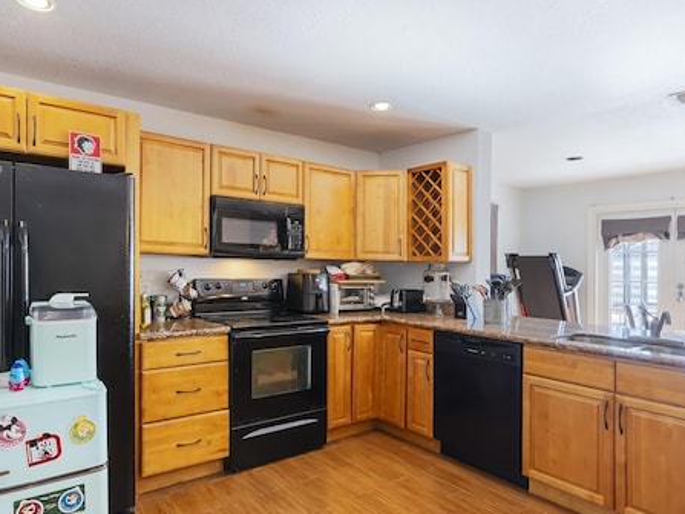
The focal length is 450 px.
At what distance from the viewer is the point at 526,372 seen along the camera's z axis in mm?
2667

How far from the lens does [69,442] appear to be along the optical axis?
1488 millimetres

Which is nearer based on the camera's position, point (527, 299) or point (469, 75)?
point (469, 75)

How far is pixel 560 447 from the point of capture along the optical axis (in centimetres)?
251

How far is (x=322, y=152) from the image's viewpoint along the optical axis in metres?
4.11

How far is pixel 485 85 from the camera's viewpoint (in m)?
2.92

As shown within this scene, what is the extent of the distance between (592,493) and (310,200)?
2535 millimetres

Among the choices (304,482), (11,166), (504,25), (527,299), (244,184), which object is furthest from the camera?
(527,299)

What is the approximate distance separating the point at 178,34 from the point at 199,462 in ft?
7.69

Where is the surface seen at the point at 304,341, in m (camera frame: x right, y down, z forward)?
(-0.27, 0.58, 3.00)

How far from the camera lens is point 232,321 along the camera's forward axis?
296cm

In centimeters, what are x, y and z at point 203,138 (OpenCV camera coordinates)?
(-107, -90, 332)

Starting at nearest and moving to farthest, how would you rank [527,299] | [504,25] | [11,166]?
1. [11,166]
2. [504,25]
3. [527,299]

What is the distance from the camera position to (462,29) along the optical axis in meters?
2.23

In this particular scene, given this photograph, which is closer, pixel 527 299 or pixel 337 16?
pixel 337 16

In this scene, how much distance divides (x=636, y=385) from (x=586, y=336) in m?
0.59

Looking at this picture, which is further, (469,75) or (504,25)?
(469,75)

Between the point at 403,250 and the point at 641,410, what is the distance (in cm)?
199

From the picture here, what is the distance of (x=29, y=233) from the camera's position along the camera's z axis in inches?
74.5

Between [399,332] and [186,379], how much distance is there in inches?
63.1

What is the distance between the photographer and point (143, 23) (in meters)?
2.02

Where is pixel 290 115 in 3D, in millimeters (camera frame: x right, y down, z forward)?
(-409, -1057, 3377)

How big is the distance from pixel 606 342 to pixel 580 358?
0.46 metres
